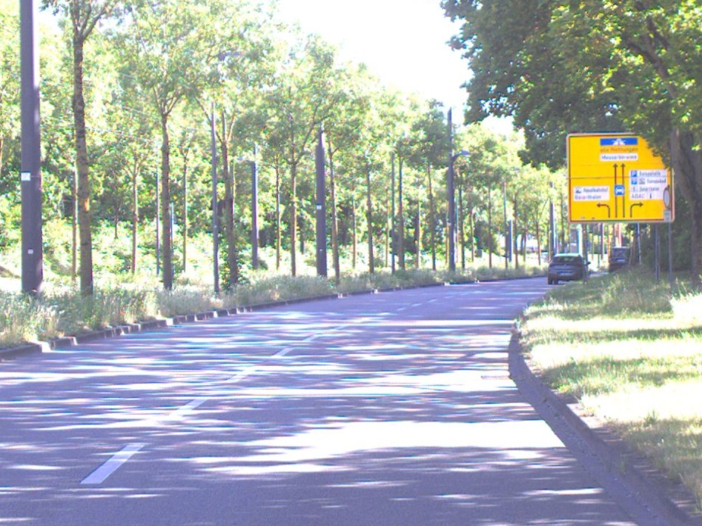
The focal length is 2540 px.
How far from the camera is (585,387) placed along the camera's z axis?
23141 millimetres

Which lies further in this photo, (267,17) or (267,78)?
(267,78)

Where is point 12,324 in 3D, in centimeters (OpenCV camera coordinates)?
(-432, 79, 3236)

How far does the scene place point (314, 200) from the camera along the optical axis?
78561 millimetres

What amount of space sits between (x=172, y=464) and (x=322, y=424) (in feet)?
13.0

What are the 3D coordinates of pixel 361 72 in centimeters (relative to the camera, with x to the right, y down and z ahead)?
(32, -584, 7831)

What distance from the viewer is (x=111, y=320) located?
40.7 meters

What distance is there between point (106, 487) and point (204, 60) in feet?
127

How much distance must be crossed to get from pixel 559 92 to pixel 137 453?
41.7 metres

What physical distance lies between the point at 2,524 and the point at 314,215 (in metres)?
65.3

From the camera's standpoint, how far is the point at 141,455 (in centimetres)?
1758

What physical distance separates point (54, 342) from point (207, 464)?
17759mm

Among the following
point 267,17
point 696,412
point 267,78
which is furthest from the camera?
point 267,78

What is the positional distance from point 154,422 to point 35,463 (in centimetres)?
389

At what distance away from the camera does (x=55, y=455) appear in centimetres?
1770

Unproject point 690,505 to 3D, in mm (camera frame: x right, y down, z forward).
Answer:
(1785, 1268, 13394)

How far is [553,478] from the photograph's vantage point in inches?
627

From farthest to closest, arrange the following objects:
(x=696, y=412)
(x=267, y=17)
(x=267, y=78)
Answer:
(x=267, y=78) → (x=267, y=17) → (x=696, y=412)

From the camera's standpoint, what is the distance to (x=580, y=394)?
2252 centimetres

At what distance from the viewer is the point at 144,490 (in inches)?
599

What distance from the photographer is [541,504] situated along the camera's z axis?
14550 mm

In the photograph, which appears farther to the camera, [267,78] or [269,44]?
[267,78]
